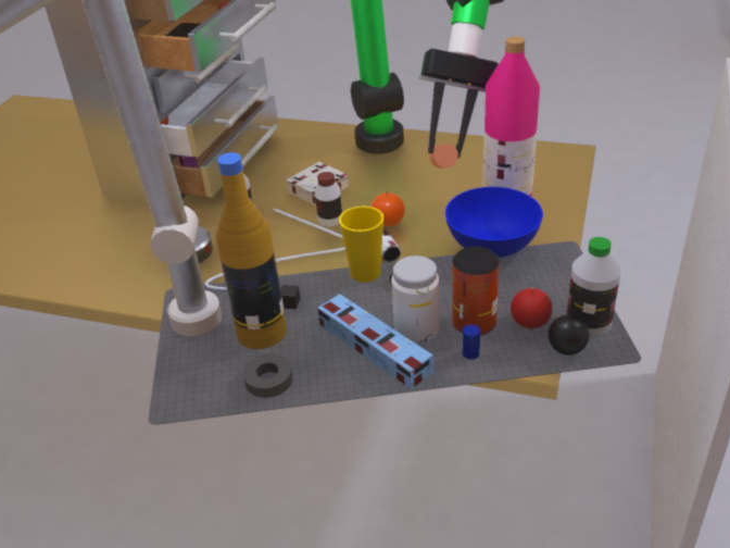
[request] what depth is the bowl at [494, 219] at
Round it. Reply in plain English.
[reply] It's roughly 1.4 metres from the lens.
[request] Need the farther of the cylinder at [443, 156] and the bottle at [594, 287] from the camera. Reply in plain English.
[reply] The cylinder, by depth.
[request] Distance of point [135, 337] from the lens? Round it. Reply in plain English.
[reply] Maybe 2.1 metres.
[request] Could you estimate how much farther point [604, 448] is from the camera than point [113, 282]? Round it. Reply in plain English.
[reply] Point [604, 448] is 0.4 metres farther back.
[request] How far does point [74, 138] lie from the point of view of this shot? Round it. Reply in plain English.
[reply] Around 1.8 metres.
[request] What is the direct line distance between the cylinder at [443, 156] and the box at [307, 182]? Round it. Reply in plain English.
[reply] About 0.3 metres.
[request] Point [226, 125] nearer to the lens than point [74, 151]?
[reply] yes
